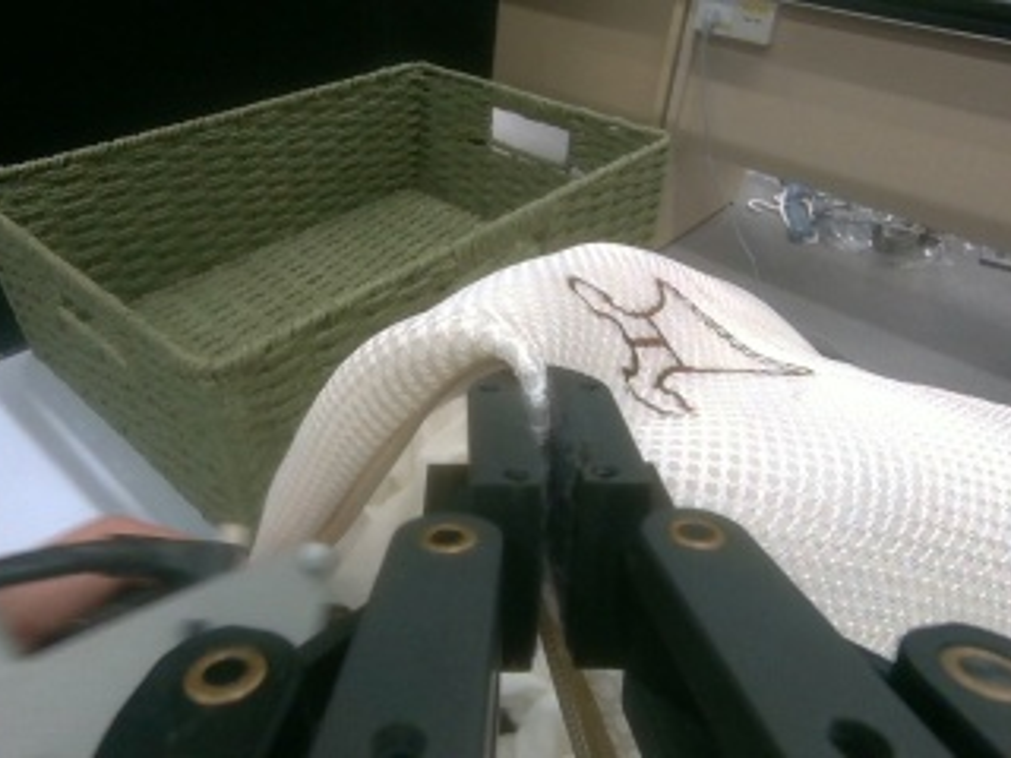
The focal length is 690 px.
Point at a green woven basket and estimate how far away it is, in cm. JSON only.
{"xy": [213, 244], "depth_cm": 51.3}
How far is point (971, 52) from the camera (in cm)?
115.7
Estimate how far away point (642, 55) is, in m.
1.562
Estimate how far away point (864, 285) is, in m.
1.669
